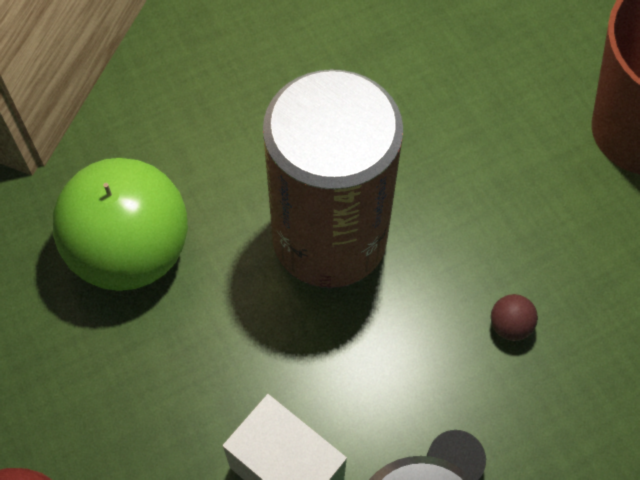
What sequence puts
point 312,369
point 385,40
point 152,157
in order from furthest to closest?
point 385,40
point 152,157
point 312,369

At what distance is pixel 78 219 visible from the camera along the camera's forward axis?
0.509 meters

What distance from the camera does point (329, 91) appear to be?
0.472m

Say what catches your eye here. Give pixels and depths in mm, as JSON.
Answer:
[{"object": "cap", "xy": [460, 451], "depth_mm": 505}, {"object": "ball", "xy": [514, 317], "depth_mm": 527}]

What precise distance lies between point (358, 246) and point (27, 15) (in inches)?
8.25

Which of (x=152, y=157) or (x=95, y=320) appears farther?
(x=152, y=157)

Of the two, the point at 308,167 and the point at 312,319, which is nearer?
the point at 308,167

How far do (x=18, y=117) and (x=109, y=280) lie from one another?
109 millimetres

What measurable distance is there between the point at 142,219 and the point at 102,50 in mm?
155

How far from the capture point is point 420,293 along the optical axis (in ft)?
1.833

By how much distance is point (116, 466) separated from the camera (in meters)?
0.515

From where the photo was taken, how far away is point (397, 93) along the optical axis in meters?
0.619

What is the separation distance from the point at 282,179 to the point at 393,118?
59 millimetres

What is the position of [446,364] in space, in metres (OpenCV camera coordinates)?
(0.069, 0.068, 0.540)

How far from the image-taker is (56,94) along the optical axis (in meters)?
0.577

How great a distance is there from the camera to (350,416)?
52.7cm

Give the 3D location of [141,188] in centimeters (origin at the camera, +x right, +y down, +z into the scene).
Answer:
(-9.3, -2.7, 51.5)

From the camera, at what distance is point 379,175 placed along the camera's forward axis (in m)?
0.458
